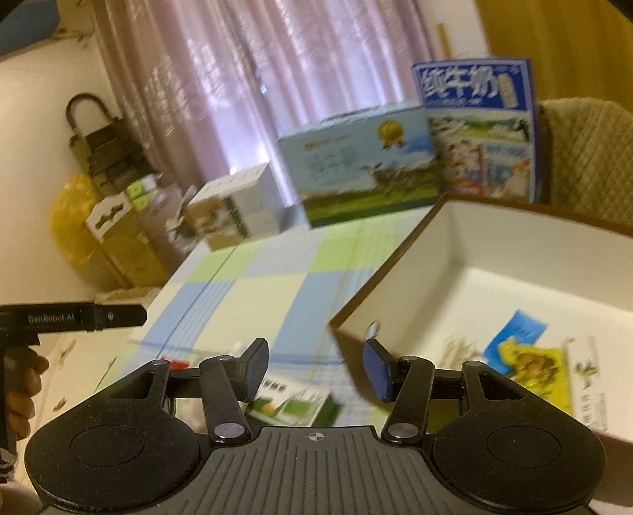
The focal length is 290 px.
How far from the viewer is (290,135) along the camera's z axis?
0.50m

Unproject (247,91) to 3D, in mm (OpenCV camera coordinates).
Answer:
(-355, -953, 1309)

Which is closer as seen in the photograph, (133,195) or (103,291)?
(133,195)

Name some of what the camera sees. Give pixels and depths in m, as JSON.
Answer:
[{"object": "green-and-white packet", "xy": [293, 400], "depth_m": 0.284}, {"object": "box", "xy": [396, 254], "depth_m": 0.283}, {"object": "yellow-and-blue packet", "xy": [526, 361], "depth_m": 0.232}]

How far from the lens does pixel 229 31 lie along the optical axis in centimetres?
109.0

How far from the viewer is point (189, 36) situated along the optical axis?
44.05 inches

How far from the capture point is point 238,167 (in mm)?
1610

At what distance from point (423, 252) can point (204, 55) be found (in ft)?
5.31

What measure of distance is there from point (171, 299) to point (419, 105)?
0.61 m

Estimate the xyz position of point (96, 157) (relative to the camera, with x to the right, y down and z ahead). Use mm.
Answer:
(-1365, -732, 1369)

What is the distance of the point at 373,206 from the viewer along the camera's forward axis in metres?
0.57

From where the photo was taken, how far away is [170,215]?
4.183ft

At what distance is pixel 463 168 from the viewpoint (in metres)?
0.51

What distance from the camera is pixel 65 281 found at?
1266 millimetres

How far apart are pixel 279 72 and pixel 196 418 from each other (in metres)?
1.50

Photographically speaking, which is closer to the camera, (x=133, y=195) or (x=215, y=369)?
(x=215, y=369)

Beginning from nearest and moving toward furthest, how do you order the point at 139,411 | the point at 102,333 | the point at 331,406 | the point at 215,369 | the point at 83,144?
the point at 139,411, the point at 215,369, the point at 331,406, the point at 102,333, the point at 83,144

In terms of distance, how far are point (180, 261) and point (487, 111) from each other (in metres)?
1.34
